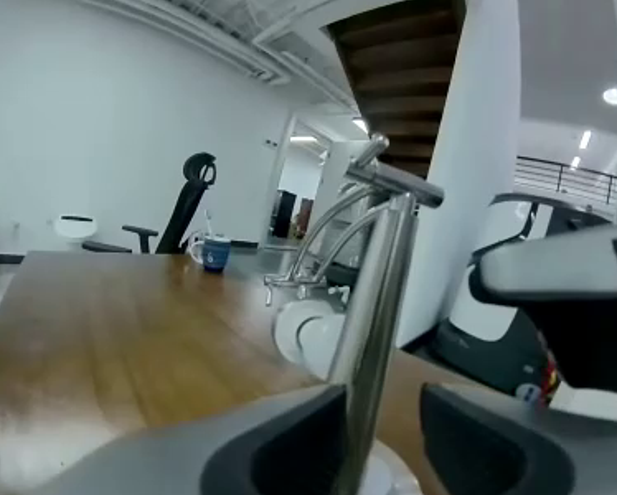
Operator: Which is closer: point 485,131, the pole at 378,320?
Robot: the pole at 378,320
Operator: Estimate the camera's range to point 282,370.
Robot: approx. 1.1 feet
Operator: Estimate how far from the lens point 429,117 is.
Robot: approx. 6.6 feet
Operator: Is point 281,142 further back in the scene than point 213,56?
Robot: yes
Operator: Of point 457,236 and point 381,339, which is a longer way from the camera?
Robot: point 457,236
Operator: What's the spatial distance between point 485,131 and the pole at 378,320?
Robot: approx. 5.4 feet
